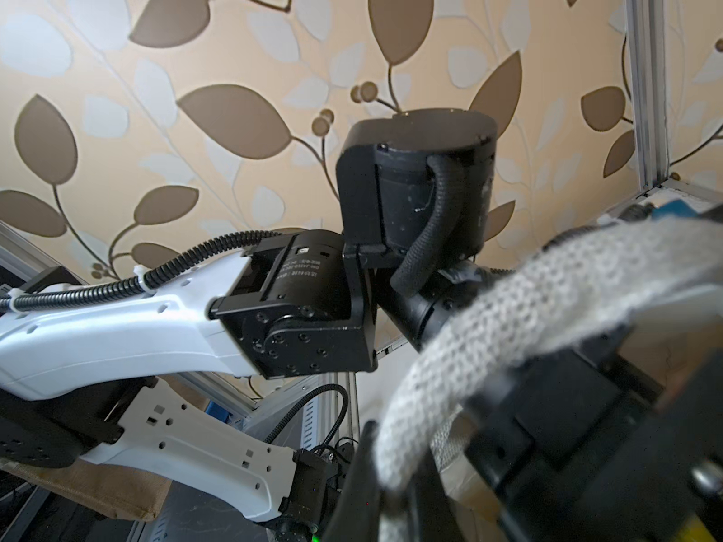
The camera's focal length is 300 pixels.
**From this vantage point, how far off is the surface at <390, 217> in cm? Just the number.**
13.9

**how much deeper in the frame is the surface at <96, 240> than the surface at <64, 424>
Report lengths in cm. Just the number.**
29.3

**Which is the more distant of the surface at <53, 83> and the surface at <65, 245>?**
surface at <65, 245>

**The surface at <254, 298> is how far from the camera in cm? Just the number.**
17.0

**From this vantage point, how far off is the surface at <570, 194> in cm? Just the number.**
57.9

